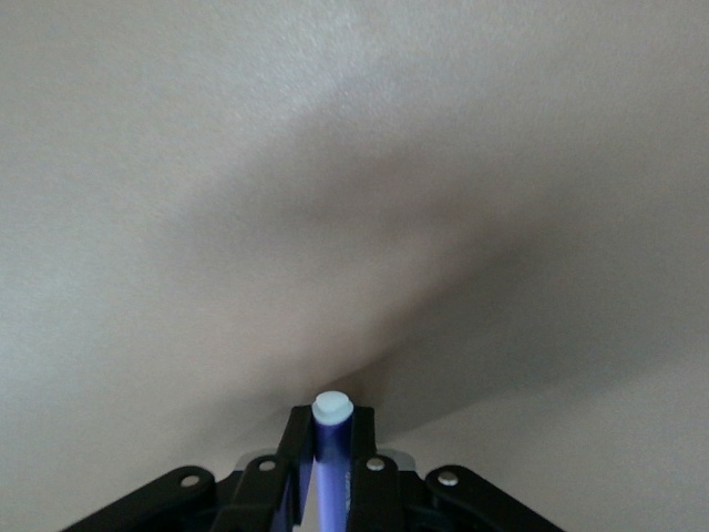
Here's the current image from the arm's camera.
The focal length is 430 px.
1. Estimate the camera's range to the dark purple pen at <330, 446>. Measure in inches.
about 5.9 in
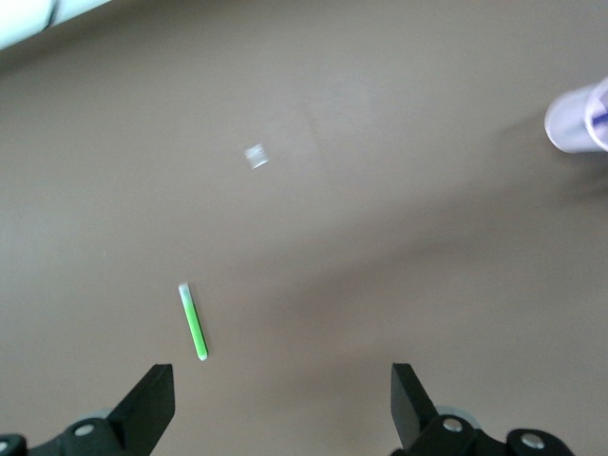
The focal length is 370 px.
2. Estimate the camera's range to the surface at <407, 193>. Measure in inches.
about 22.0 in
